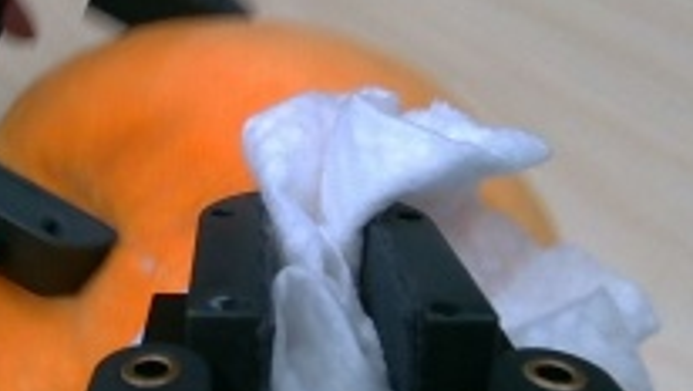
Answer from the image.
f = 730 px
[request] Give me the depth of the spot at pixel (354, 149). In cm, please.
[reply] The spot at pixel (354, 149) sits about 10.5 cm away.
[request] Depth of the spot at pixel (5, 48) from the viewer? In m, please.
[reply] It's about 0.311 m away.
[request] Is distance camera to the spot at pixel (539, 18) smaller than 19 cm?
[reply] No.
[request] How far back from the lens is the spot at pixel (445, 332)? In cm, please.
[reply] I'd say 7.4 cm.
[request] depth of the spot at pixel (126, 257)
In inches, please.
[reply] The spot at pixel (126, 257) sits about 4.1 in away.
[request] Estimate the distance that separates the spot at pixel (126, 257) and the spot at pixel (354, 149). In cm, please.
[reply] It comes to 3.7 cm.
